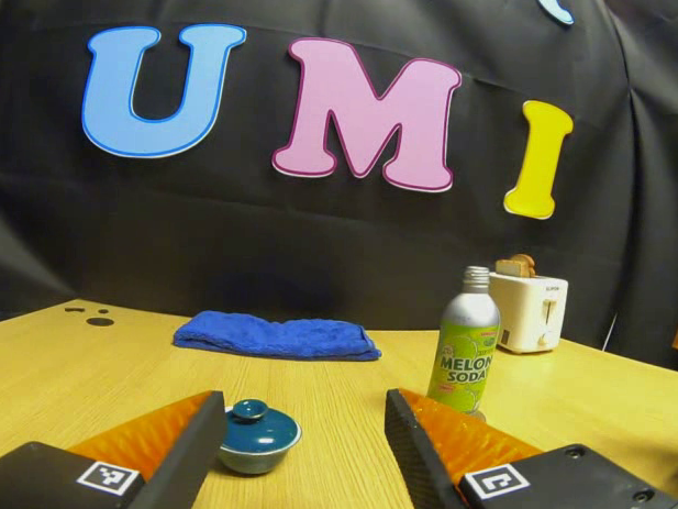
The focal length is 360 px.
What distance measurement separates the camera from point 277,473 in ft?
0.720

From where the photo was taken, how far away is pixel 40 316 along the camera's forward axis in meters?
0.462

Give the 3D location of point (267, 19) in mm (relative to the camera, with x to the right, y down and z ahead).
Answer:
(-134, -536, 539)

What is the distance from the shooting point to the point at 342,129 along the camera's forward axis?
604mm

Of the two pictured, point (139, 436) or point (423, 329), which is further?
point (423, 329)

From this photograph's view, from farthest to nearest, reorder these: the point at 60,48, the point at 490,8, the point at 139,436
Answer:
the point at 490,8 > the point at 60,48 > the point at 139,436

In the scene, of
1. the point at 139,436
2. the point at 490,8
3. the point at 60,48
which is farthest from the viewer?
the point at 490,8

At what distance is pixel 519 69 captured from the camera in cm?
62.8

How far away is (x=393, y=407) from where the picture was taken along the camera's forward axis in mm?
138

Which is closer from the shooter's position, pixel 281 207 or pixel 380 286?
pixel 281 207

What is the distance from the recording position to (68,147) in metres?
0.497

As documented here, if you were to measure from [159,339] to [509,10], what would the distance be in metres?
1.145

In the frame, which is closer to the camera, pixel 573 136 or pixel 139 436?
pixel 139 436

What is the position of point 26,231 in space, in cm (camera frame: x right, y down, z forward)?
(-65.4, -4.3, 51.3)

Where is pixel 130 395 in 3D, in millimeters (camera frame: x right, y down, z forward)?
(-221, 179, 300)

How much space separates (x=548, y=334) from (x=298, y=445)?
51.6 centimetres

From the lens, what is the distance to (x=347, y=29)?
1.879ft

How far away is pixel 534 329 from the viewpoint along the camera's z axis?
0.552m

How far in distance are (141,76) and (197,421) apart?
2.243 feet

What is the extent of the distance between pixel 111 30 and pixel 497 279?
39.30 inches

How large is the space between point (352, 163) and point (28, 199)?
2.226ft

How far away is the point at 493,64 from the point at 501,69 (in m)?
0.023

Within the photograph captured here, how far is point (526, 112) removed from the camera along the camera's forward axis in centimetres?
63.5
